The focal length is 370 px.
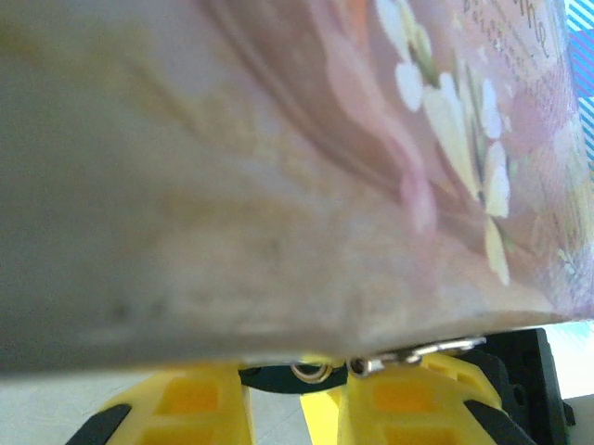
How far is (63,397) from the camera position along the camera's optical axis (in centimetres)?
14.0

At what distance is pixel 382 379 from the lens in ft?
0.232

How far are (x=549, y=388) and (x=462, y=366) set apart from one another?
0.045 metres

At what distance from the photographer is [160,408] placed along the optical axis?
0.200 feet

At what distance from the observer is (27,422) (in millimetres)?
132

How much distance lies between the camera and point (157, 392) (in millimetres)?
65

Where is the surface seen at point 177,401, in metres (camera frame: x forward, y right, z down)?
(0.063, -0.020, 0.031)

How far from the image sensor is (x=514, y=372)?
0.148 meters

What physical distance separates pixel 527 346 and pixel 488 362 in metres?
0.032

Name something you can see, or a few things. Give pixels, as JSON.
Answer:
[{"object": "pink tin", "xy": [279, 167]}]

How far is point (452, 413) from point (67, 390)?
0.471 feet

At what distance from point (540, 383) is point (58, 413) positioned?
0.188m

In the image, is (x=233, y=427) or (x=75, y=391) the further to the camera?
(x=75, y=391)

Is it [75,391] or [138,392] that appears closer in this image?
[138,392]

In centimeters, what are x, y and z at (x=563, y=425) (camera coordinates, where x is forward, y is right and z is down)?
(13.9, 10.5, 7.8)

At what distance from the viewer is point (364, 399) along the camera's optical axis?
0.066m

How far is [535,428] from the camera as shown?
0.438 feet
